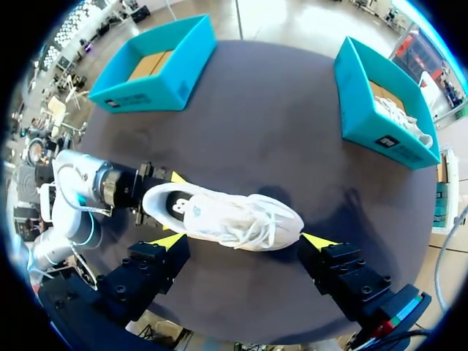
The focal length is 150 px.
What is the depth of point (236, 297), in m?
0.292
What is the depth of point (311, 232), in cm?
29.9
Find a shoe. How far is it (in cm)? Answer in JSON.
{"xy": [254, 222], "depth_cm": 22.0}
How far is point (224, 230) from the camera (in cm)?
22.5
